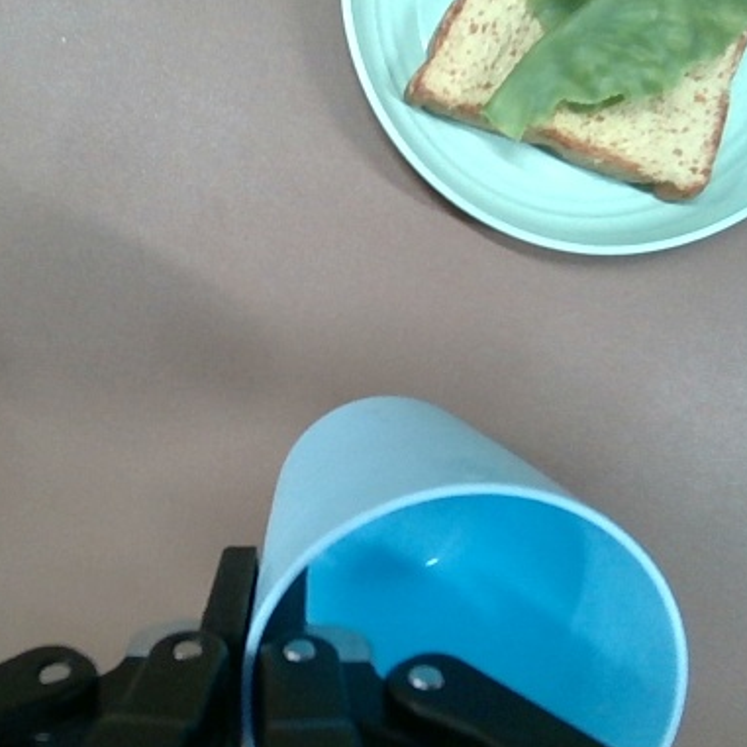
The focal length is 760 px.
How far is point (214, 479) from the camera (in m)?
0.32
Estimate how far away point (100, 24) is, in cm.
29.4
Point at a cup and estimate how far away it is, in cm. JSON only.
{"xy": [436, 546], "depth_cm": 20.9}
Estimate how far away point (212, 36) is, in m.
0.29
